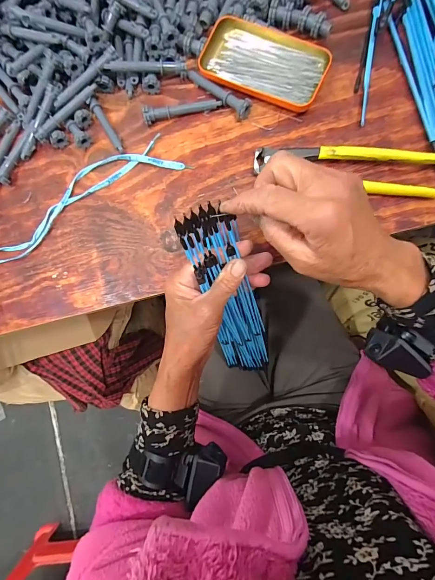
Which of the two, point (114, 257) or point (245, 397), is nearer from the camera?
point (114, 257)

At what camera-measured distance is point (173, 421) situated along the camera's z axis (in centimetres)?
33.1

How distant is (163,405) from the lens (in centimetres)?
32.4

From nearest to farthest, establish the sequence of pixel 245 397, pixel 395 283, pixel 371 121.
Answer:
pixel 395 283 → pixel 371 121 → pixel 245 397

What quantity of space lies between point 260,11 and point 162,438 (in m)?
0.508

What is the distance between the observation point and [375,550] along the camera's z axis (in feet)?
0.660

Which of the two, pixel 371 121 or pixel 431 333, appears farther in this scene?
pixel 371 121

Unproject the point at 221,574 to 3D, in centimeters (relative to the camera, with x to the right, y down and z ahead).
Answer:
(0.2, 12.5, 14.0)

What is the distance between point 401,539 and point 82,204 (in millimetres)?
438

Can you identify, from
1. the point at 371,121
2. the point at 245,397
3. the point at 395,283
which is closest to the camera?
the point at 395,283

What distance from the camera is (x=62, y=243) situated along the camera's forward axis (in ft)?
1.302

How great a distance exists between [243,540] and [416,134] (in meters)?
0.428

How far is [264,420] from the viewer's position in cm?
47.5

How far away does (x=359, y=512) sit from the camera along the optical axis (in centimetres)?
24.1

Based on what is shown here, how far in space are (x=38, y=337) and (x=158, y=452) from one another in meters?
0.410

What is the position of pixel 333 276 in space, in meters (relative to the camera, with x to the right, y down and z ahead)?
(0.093, -0.011, 0.254)

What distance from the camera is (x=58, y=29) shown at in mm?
384

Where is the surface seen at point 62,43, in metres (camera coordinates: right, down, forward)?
(-0.189, -0.299, 0.386)

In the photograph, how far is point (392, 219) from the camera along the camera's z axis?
361 millimetres

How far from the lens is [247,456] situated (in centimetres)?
41.2

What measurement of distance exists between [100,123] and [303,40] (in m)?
0.266

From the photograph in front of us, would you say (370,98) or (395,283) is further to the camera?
(370,98)

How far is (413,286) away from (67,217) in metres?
0.386
